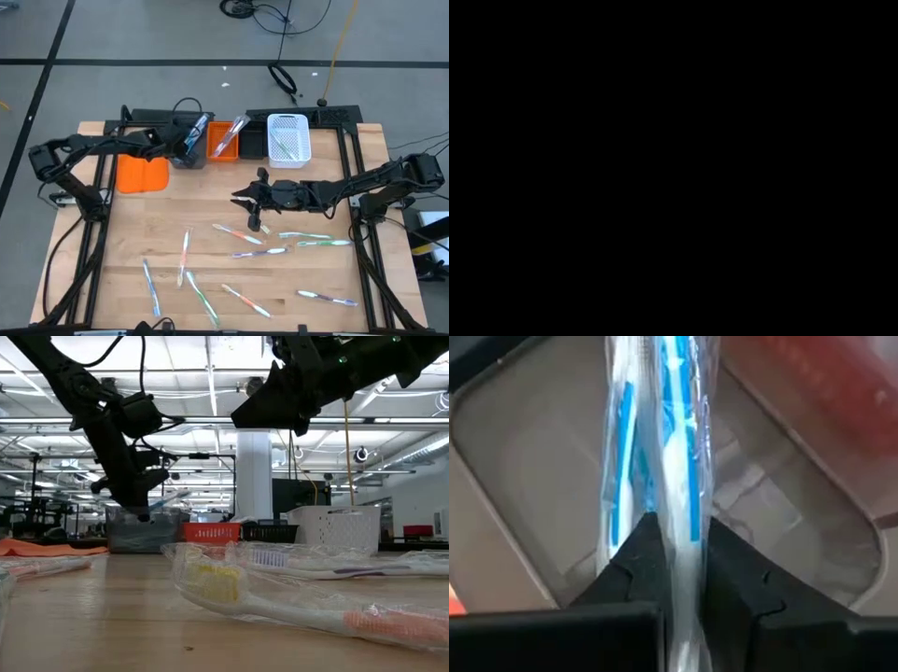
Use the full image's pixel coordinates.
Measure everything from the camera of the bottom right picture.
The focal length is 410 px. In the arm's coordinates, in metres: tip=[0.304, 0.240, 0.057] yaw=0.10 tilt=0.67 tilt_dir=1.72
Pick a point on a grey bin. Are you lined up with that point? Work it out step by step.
Grey bin: at (525, 465)
Going straight down, the gripper lands at: (673, 550)
Error right in the image ≈ -0.064 m
Error up in the image ≈ 0.038 m
Image right, in the arm's axes = (cos(yaw), sin(yaw)) = (cos(0.10), sin(0.10)) = (0.995, 0.100)
Image up, in the arm's axes = (-sin(yaw), cos(yaw)) = (-0.100, 0.995)
Move = error right × image right + error up × image up = -0.064 × (0.995, 0.100) + 0.038 × (-0.100, 0.995) = (-0.067, 0.031) m
New position = tip + move = (0.304, 0.240) + (-0.067, 0.031) = (0.237, 0.271) m
Distance to move = √((-0.067)² + 0.031²) = 0.074 m
Lined up (within 0.02 m)? 0.074 ≥ 0.02, so no
